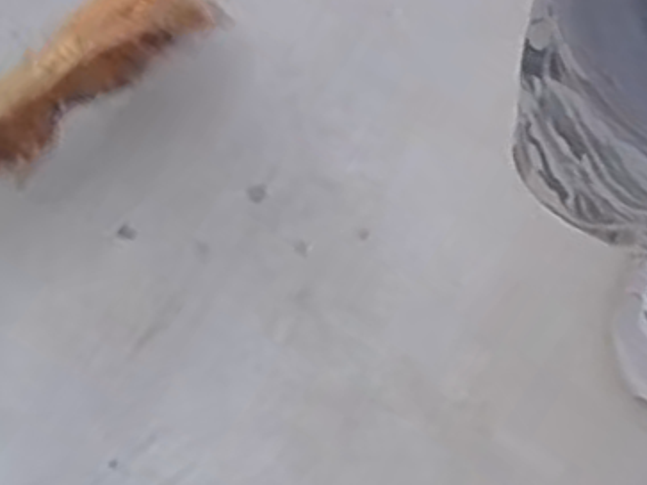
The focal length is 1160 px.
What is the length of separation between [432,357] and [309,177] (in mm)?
273

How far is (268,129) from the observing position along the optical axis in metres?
1.464

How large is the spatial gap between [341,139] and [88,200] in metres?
0.318

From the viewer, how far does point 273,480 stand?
4.364ft

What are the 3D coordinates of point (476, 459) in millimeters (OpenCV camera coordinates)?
(175, 244, 1313)

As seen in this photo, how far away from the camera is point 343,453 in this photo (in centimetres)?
133.3

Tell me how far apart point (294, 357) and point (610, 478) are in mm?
387

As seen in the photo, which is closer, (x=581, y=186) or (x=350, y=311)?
(x=581, y=186)

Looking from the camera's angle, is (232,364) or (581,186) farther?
(232,364)

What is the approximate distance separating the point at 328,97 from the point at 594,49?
82.9cm

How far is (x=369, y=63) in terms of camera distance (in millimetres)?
1488

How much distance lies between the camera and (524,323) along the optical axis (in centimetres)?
135.4

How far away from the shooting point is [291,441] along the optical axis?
134.4 centimetres

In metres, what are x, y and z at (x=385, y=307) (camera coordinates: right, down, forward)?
(0.076, 0.077, 1.385)

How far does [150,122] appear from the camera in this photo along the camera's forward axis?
1481 mm

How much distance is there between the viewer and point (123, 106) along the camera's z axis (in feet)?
4.854

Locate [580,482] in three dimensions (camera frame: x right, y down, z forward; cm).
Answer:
(28.7, 26.6, 128.4)

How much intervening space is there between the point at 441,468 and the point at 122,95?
1.986 ft

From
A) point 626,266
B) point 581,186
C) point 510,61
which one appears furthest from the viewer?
point 510,61

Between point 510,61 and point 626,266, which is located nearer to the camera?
point 626,266

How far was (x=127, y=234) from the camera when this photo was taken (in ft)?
4.764

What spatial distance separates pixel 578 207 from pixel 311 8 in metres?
0.690

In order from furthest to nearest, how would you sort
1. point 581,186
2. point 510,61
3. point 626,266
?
point 510,61
point 626,266
point 581,186
